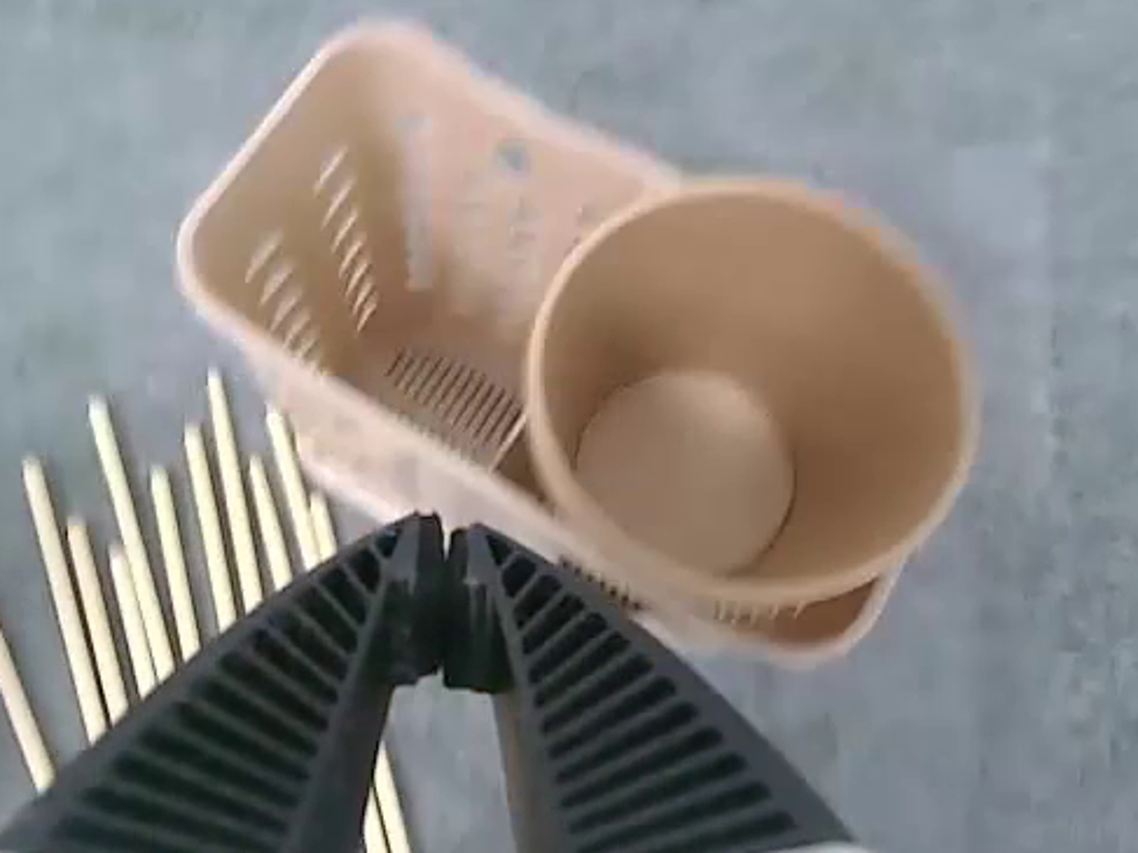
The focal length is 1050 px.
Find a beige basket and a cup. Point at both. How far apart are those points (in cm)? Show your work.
Beige basket: pixel (379, 246), depth ≈ 30.9 cm
Cup: pixel (753, 410), depth ≈ 25.2 cm
Gap across the image ≈ 10.8 cm
Depth gap = 30.9 - 25.2 = 5.7 cm
Distance = √(gap across the image² + depth gap²) = √(10.8² + 5.7²) = 12.2 cm
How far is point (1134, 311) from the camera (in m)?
0.397
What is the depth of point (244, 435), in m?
0.350
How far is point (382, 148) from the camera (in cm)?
26.2
